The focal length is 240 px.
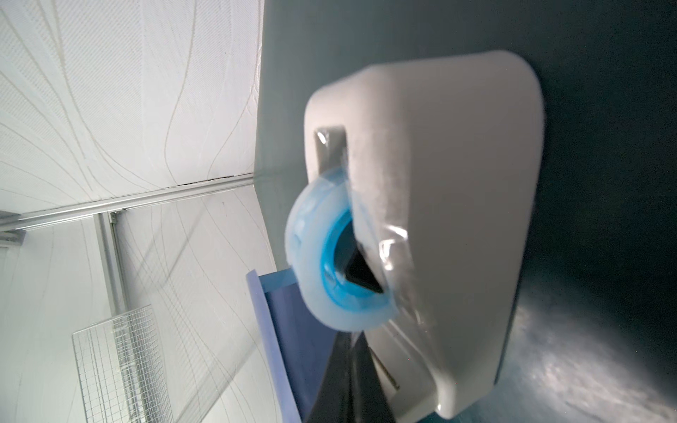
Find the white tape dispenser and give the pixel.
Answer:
(457, 219)

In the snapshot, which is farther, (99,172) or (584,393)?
(99,172)

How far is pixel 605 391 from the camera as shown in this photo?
6.3cm

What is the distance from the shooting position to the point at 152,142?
1.528 feet

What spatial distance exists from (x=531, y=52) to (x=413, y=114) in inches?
1.71

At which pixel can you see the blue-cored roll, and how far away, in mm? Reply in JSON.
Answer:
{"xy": [311, 234], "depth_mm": 62}

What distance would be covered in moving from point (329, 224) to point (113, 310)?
0.837 metres

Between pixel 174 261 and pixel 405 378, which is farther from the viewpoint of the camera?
pixel 174 261

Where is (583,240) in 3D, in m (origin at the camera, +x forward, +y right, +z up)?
(0.061, 0.060, -0.009)

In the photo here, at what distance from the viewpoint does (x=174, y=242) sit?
69.3 cm

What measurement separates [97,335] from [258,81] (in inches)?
27.27

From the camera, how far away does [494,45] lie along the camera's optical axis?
0.069 m

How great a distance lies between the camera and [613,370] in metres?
0.061

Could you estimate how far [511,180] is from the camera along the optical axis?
0.060 meters

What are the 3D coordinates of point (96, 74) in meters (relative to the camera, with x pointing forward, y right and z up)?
(0.300, -0.319, 0.152)

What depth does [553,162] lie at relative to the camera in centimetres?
6.3

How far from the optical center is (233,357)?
27.01 inches

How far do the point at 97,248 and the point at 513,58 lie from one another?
90.6 centimetres

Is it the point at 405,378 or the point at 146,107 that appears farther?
the point at 146,107
